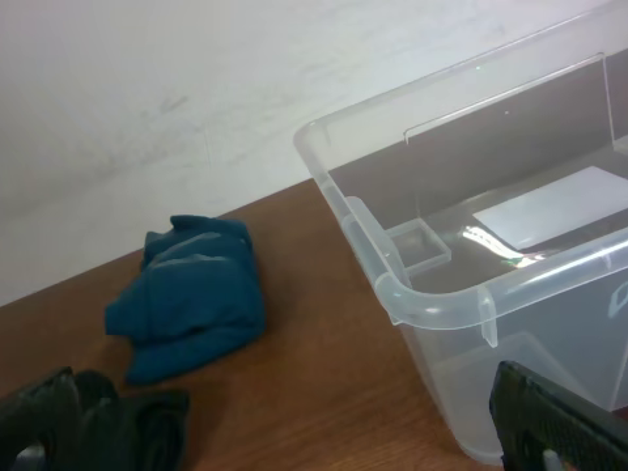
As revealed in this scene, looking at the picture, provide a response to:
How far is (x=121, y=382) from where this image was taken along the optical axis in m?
0.387

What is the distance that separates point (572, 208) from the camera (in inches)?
14.96

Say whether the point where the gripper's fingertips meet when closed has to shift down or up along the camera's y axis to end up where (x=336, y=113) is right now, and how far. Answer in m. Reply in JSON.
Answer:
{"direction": "up", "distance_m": 0.141}

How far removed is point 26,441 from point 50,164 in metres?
0.592

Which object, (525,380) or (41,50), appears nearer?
(525,380)

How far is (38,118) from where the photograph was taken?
533mm

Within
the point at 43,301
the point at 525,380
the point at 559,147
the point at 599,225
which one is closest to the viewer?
the point at 525,380

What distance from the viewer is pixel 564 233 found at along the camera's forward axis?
359 mm

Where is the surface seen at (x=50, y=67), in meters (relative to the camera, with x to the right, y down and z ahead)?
(-0.332, -0.212, 0.512)

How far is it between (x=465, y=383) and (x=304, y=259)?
0.935 ft

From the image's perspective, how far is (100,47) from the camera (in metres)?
0.513

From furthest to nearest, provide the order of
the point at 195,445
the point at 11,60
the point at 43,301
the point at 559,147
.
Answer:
the point at 43,301 > the point at 11,60 > the point at 559,147 > the point at 195,445

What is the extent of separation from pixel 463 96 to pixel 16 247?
0.629 metres

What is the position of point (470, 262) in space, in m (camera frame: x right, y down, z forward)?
(0.132, 0.023, 0.368)

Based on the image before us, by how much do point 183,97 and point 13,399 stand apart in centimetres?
54.2

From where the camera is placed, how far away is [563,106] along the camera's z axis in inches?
16.36

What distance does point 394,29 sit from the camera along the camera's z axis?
0.572 m

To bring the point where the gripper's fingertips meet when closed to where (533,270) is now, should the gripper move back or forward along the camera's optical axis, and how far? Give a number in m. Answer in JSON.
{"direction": "forward", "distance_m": 0.055}

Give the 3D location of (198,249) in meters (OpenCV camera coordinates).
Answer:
(-0.115, 0.014, 0.414)

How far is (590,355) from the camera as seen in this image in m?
0.194

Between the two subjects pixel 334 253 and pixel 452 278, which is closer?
pixel 452 278

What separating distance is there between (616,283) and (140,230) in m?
0.594

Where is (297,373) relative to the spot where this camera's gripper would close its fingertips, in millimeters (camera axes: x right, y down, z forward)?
(-7, 73, 233)

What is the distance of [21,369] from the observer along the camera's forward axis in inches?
18.14

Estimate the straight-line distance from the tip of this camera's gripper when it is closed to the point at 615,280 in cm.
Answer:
14.2

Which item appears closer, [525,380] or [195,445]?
[525,380]

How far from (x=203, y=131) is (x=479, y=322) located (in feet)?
1.670
